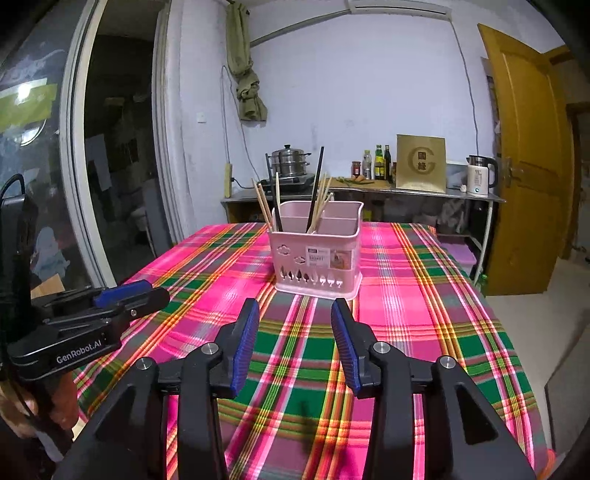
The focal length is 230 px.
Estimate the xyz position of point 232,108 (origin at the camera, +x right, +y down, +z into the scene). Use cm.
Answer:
(-45.4, -104.1, 143.2)

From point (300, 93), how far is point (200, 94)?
30.04 inches

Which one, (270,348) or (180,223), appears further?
(180,223)

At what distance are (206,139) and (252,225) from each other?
0.891 m

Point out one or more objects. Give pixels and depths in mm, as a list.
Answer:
- green cloth [245, 67]: 1300 mm
- steamer pot [288, 161]: 1413 mm
- white kettle [479, 175]: 900 mm
- steel counter [424, 194]: 1051 mm
- gold box [421, 163]: 1024 mm

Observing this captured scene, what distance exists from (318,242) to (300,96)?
163.0 cm

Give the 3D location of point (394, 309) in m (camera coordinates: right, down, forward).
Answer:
(0.154, 0.095, 0.314)

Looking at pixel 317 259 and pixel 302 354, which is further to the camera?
pixel 317 259

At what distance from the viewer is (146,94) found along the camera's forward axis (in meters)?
1.536

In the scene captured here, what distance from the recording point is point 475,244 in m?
1.168

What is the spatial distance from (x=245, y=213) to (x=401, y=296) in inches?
57.21

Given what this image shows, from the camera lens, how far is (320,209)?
359 mm

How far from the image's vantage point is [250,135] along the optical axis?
1734mm

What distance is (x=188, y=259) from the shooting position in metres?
0.564

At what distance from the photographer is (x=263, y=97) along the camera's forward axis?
1.562m

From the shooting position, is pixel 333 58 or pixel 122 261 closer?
pixel 333 58

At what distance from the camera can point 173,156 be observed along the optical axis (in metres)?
1.126

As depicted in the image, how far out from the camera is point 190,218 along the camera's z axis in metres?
1.285
